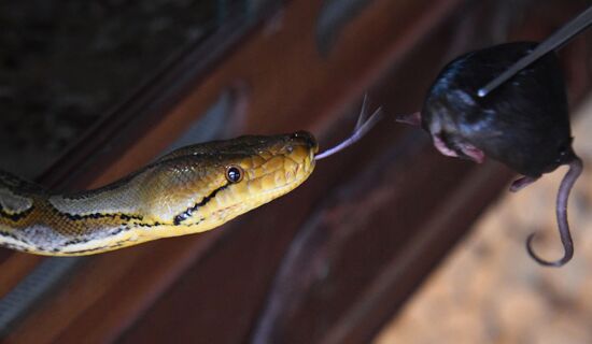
What is the distance between the camera and the black mouse @ (507, 119)?
A. 104.0 cm
B. 24.4 cm
C. 50.4 cm
D. 11.8 cm
C
